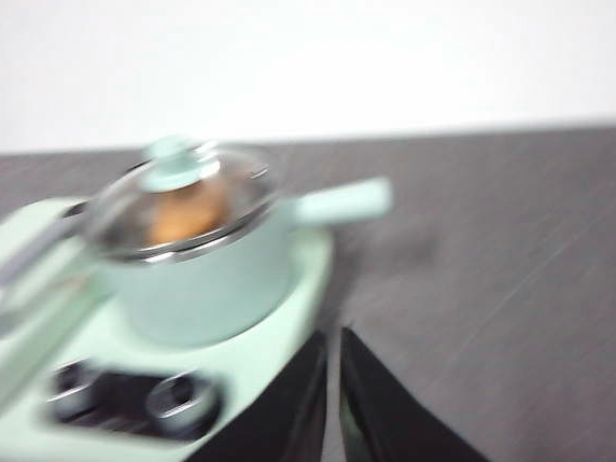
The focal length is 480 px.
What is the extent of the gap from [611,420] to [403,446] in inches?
13.03

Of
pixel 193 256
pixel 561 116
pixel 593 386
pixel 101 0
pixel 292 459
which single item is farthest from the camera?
pixel 101 0

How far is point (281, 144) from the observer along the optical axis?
0.794 m

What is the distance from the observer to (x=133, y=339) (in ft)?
1.265

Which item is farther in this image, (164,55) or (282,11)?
(164,55)

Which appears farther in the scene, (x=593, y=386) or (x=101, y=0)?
(x=101, y=0)

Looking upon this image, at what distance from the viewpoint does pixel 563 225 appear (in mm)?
506

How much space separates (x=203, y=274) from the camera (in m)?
0.334

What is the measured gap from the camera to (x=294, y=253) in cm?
41.8

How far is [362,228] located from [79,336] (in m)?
0.307

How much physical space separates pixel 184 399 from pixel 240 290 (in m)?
0.083

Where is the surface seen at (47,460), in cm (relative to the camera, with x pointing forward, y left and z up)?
(31.3, 16.3, -14.4)

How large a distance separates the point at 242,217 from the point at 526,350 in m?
0.248

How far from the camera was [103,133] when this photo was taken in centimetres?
88.8

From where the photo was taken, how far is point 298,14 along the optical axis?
2.269ft

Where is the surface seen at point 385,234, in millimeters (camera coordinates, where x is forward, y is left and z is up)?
(546, -87, -4)

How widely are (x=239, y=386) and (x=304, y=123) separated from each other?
0.531 metres

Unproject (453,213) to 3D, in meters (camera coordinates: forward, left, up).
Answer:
(0.557, -0.169, 0.020)

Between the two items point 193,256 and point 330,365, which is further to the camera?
point 330,365

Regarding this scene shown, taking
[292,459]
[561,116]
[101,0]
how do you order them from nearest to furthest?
1. [292,459]
2. [561,116]
3. [101,0]

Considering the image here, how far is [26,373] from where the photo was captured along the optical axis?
0.364 metres

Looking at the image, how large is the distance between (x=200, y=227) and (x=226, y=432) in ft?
1.009

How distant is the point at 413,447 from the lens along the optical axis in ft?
0.235
